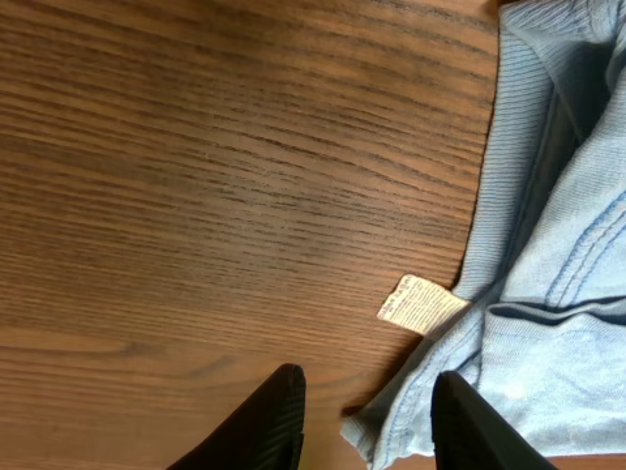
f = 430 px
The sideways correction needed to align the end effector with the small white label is 2.0 centimetres to the right.
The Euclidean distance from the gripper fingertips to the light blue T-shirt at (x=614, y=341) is 11.3 centimetres.
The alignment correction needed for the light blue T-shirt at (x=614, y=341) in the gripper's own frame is 9.3 centimetres to the right and 3.4 centimetres down.
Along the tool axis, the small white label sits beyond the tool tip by 6.8 centimetres.
